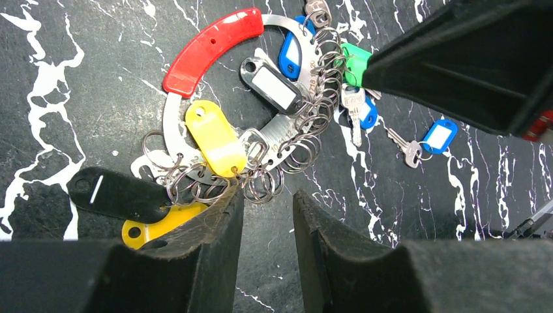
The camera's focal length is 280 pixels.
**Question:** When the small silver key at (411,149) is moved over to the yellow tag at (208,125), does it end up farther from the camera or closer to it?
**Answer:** closer

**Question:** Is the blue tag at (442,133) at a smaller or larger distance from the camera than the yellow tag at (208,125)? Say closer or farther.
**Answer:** farther

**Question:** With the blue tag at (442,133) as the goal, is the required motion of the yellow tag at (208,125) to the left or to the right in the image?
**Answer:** right

